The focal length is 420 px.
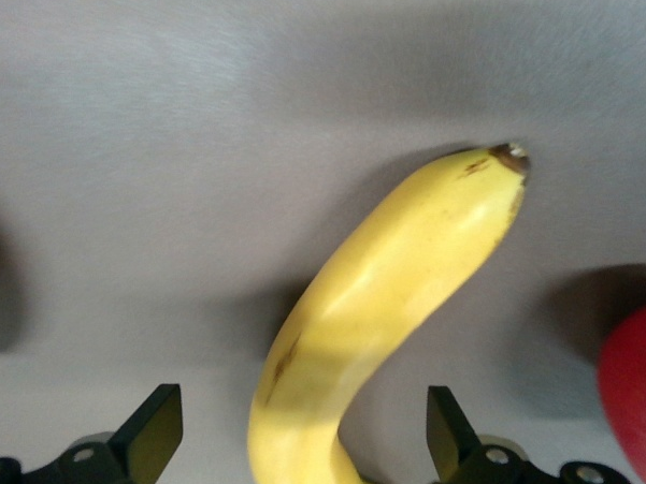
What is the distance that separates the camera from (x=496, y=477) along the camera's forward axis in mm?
95

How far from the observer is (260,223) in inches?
6.50

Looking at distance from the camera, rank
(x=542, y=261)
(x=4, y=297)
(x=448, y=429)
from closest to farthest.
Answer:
(x=448, y=429) < (x=542, y=261) < (x=4, y=297)

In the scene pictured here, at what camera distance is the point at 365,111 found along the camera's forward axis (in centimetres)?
14.6

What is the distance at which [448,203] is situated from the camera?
123 mm

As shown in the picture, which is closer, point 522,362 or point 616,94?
point 616,94

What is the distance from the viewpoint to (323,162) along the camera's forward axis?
0.505ft

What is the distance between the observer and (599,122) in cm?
14.1

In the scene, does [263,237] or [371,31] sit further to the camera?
[263,237]

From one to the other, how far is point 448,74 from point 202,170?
0.309 ft

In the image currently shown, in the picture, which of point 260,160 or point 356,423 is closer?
point 260,160

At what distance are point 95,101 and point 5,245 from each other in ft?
0.26

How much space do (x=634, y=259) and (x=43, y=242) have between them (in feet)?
0.78

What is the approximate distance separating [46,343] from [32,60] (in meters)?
0.12

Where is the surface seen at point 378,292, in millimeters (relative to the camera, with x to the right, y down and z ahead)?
(18, 16, 131)

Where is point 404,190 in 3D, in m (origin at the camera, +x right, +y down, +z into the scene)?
(0.026, -0.017, 0.134)

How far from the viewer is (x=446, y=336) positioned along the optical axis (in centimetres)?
17.8

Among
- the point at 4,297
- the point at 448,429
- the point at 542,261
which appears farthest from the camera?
the point at 4,297

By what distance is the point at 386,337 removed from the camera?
137mm

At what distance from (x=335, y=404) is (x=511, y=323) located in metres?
0.08

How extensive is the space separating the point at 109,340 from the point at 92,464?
0.10 m

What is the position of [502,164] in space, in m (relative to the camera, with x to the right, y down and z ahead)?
(0.054, -0.023, 0.124)

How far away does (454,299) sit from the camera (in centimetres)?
17.1
